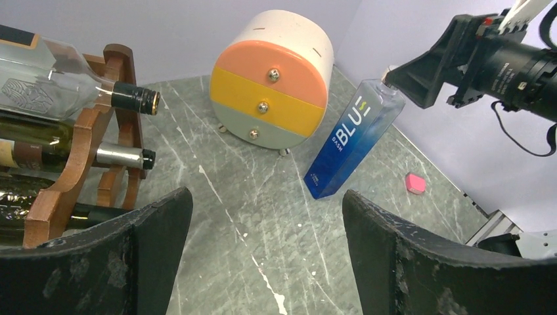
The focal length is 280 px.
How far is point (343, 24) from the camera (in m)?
0.936
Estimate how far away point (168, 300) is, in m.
0.120
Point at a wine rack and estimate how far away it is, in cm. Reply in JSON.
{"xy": [47, 219], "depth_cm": 20.7}
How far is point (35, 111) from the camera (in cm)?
27.8
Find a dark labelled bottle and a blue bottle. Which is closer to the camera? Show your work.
Dark labelled bottle: at (20, 186), depth ≈ 29.2 cm
Blue bottle: at (376, 105), depth ≈ 42.7 cm
Comparison: 29.2 < 42.7
Closer: dark labelled bottle
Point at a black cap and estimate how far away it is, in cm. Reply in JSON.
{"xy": [150, 154], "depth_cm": 39.2}
